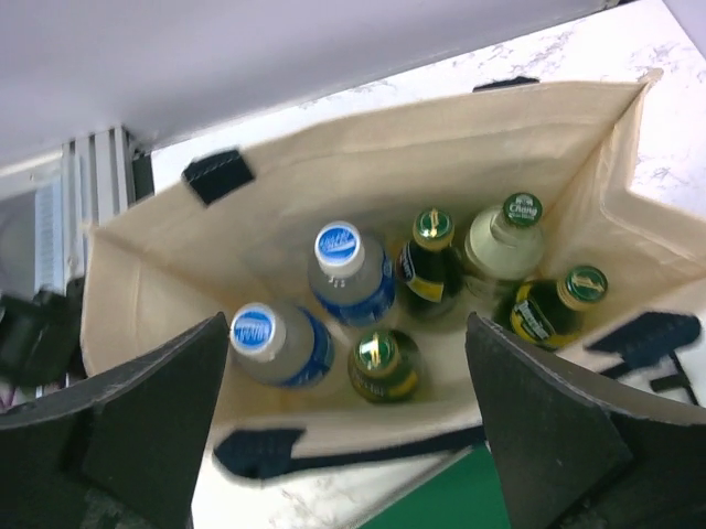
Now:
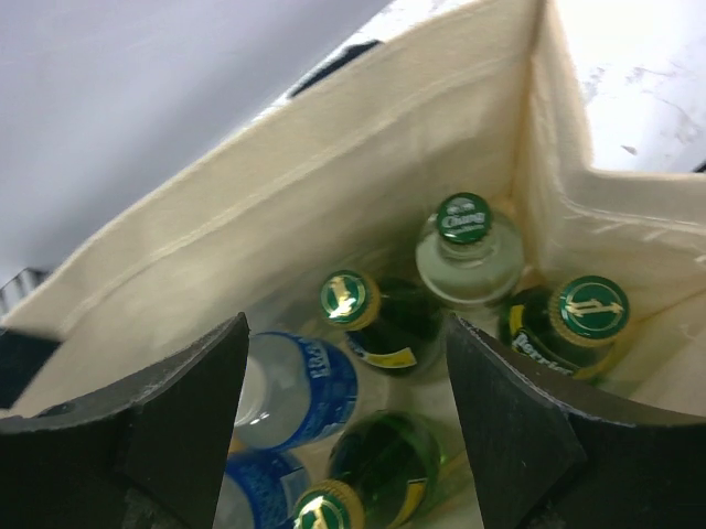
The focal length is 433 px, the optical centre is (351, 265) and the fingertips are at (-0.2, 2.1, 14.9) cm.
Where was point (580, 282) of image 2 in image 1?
[583, 268]
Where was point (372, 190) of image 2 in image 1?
[482, 165]
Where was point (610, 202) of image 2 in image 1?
[627, 215]
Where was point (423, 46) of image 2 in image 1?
[560, 93]
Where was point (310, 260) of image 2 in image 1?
[414, 196]
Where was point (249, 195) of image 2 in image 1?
[417, 136]
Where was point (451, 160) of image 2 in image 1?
[536, 167]
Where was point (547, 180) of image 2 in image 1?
[592, 198]
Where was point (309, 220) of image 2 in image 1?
[436, 168]
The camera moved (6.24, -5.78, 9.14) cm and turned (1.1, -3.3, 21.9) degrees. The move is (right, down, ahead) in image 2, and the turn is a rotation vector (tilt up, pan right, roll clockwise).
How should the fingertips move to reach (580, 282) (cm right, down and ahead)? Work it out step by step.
Same point in image 1: (583, 268)
Lens distortion: small
Corrected for the turn = (583, 268) rotated by (-1.1, 3.3, -21.9) degrees = (600, 182)
Disparity in y = 182 - 282 = -100 px
Pixels from centre = 182 - 265 = -83 px
Depth = (focal length · move down - pixels from centre · move ahead) / disparity = (433 · (-5.78) - (-83) · 9.14) / (-100) = (-2502.74 - (-758.62)) / (-100) = -1744.12 / (-100) = 17.4 cm
Right of the camera = (x - centre x) · depth / focal length = (580 - 351) · 17.4 / 433 = 9.2 cm
Down from the camera = (y - centre y) · depth / focal length = (282 - 265) · 17.4 / 433 = 0.7 cm
From the fingertips = (right, down, depth) - fingertips = (9.2, 0.7, 17.4) - (-0.2, 2.1, 14.9) = (9.4, -1.4, 2.5) cm
Is that point where the fingertips would close? no
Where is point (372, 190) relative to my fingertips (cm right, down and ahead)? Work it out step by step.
Same point in image 1: (482, 165)
Lens distortion: small
Corrected for the turn = (482, 165) rotated by (-1.1, 3.3, -21.9) degrees = (462, 125)
Disparity in x = 462 - 372 = 90 px
Pixels from centre = 462 - 351 = 111 px
Depth = (focal length · move right - pixels from centre · move ahead) / disparity = (433 · 6.24 - 111 · 9.14) / 90 = (2701.92 - 1014.54) / 90 = 1687.38 / 90 = 18.7 cm
Right of the camera = (x - centre x) · depth / focal length = (372 - 351) · 18.7 / 433 = 0.9 cm
Down from the camera = (y - centre y) · depth / focal length = (190 - 265) · 18.7 / 433 = -3.2 cm
From the fingertips = (right, down, depth) - fingertips = (0.9, -3.2, 18.7) - (-0.2, 2.1, 14.9) = (1.1, -5.3, 3.8) cm
Is that point where the fingertips would close? no
